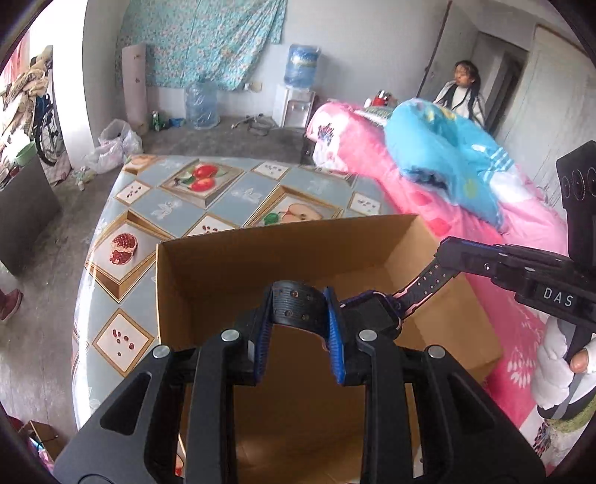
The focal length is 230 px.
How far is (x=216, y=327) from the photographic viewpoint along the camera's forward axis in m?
0.240

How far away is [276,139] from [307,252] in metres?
1.599

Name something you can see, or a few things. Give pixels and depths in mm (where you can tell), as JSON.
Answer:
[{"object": "fruit-patterned cloth", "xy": [209, 208], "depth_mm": 364}, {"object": "black wristwatch", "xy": [372, 308]}, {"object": "blue pillow", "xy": [446, 149], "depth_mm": 403}]

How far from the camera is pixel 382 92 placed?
3.357 feet

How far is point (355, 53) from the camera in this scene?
1531mm

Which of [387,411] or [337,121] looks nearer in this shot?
[387,411]

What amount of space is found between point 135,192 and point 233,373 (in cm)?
43.9

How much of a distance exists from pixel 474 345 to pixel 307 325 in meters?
0.232

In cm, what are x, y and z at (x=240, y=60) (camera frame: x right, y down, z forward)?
(-48.3, -144.7, 141.0)

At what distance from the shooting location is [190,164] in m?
0.441

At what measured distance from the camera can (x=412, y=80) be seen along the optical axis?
1767mm

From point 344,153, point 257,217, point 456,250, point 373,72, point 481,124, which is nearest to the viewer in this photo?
point 456,250

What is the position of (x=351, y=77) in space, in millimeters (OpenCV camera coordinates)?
(482, -1505, 1731)

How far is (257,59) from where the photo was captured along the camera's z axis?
1.452 m

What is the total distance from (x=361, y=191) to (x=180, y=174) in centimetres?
38.7

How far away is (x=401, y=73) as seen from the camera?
1709 mm

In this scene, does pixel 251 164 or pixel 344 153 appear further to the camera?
pixel 344 153

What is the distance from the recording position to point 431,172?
41.9 cm
